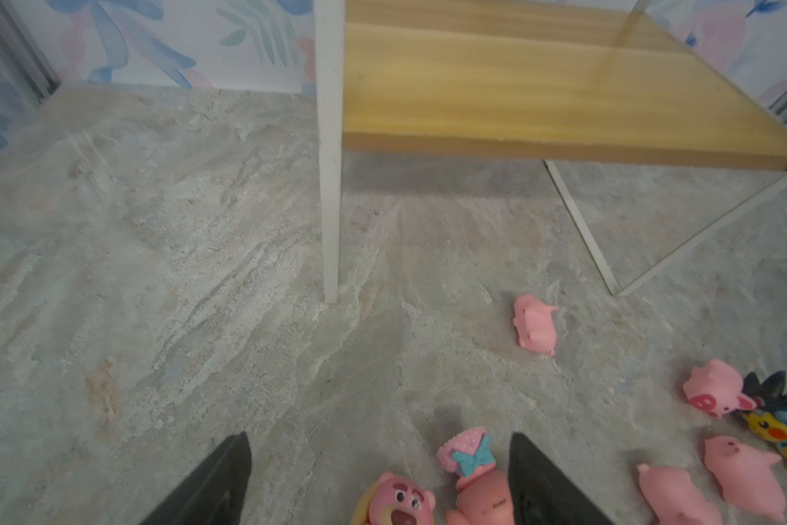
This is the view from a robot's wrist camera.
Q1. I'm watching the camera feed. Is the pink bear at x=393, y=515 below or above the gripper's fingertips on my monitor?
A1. Below.

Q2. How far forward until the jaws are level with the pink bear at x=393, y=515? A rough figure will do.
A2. About 4 centimetres.

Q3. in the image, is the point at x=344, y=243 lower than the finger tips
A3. No.

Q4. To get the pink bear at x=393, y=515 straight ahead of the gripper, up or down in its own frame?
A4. Down.

